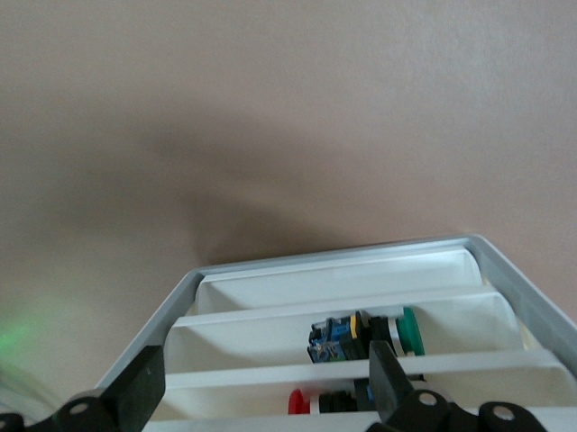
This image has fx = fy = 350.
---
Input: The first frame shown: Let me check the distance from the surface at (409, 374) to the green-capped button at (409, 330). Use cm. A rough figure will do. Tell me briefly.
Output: approx 5cm
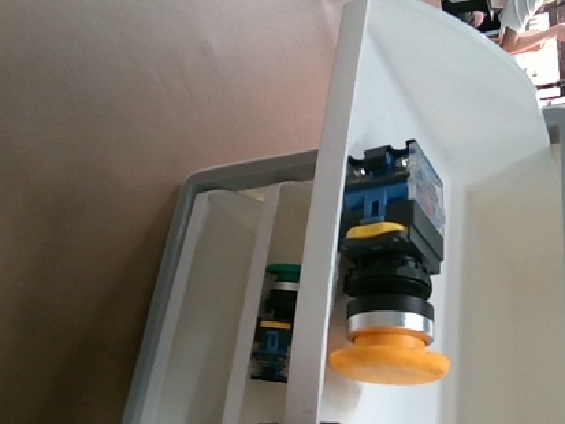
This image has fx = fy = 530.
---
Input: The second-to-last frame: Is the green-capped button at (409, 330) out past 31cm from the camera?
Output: No.
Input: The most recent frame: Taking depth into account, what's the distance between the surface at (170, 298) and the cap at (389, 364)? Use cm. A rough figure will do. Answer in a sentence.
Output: I get 23cm.
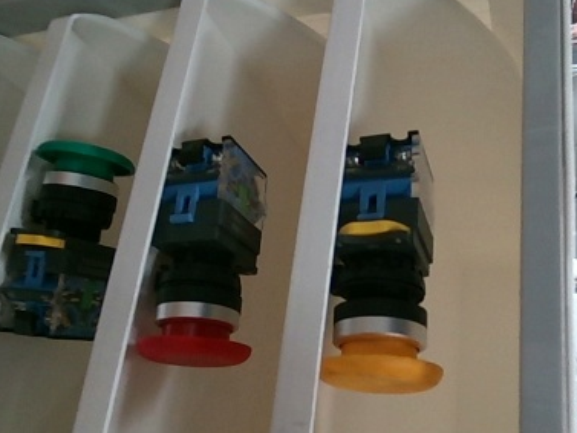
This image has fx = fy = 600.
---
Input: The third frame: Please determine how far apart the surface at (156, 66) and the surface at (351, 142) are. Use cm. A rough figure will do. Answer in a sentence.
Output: The distance is about 10cm.
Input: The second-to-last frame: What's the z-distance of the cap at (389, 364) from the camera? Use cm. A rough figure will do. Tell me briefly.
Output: Somewhere near 18cm.
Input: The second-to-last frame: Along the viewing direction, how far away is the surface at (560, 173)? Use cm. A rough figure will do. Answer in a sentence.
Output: I'd say 29cm.
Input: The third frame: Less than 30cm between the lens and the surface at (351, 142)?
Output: Yes.
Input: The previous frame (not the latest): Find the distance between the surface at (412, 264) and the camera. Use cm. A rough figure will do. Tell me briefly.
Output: Roughly 20cm.
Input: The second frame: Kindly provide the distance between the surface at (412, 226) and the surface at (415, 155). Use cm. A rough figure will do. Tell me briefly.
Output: Approximately 4cm.
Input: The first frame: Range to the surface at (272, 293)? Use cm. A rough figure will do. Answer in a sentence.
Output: It's 33cm away.
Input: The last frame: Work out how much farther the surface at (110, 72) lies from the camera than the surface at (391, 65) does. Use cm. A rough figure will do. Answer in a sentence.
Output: It's 5cm deeper.
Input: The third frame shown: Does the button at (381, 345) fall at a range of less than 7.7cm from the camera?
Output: No.
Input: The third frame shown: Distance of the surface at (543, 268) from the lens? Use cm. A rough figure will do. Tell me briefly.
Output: Roughly 14cm.
